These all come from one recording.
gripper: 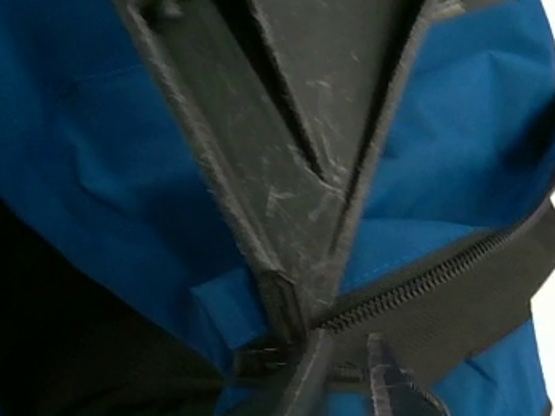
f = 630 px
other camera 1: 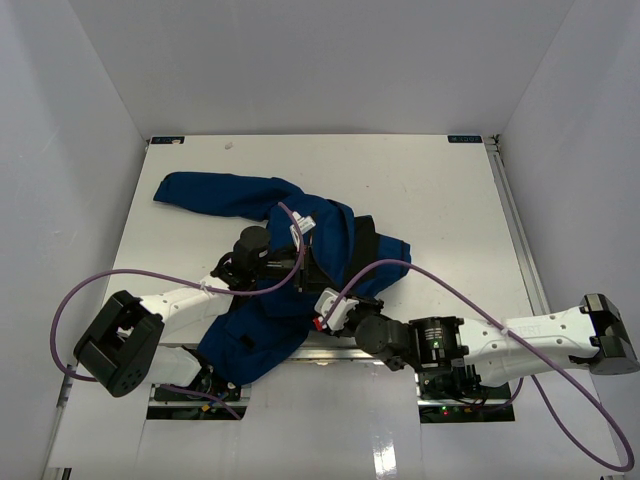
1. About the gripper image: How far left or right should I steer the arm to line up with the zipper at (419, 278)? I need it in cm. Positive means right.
1.9
